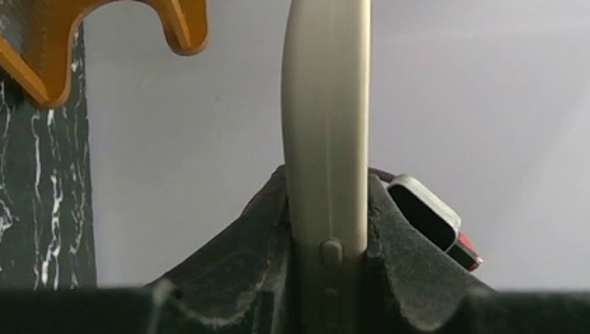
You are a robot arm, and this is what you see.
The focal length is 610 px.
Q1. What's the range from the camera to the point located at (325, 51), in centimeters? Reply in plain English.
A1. About 8.7 cm.

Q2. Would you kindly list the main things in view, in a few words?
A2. Long beige object, dark gripper fingers, orange pronged object, grey-and-red object, pale surface, dark veined strip

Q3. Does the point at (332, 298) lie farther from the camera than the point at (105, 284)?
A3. no

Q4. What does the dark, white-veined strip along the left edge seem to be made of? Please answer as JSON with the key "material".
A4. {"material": "marble or marble-look stone"}

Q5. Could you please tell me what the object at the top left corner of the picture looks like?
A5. An orange object with curved prongs

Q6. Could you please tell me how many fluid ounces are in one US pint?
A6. There are 16 US fluid ounces in one US pint.

